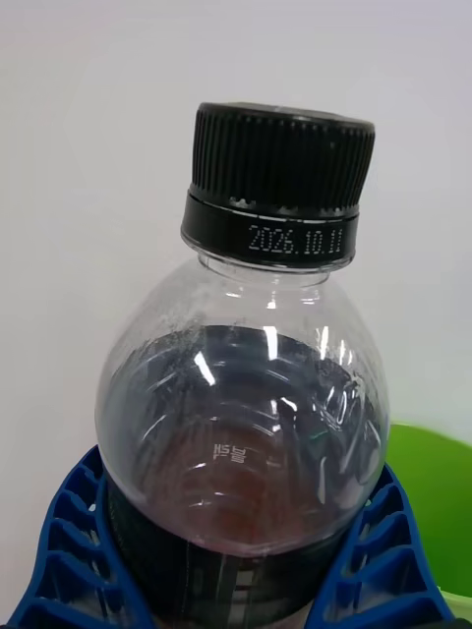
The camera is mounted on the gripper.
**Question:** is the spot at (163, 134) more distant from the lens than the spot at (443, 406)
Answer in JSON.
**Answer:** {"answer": false}

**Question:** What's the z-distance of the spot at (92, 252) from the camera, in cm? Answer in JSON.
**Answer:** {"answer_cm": 29}

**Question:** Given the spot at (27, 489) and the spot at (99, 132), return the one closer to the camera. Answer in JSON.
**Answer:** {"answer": "spot at (99, 132)"}

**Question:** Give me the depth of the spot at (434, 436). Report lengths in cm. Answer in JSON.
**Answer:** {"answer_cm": 34}

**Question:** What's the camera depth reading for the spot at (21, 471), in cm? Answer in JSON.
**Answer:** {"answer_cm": 33}

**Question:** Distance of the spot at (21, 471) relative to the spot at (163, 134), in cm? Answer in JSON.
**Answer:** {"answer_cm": 30}

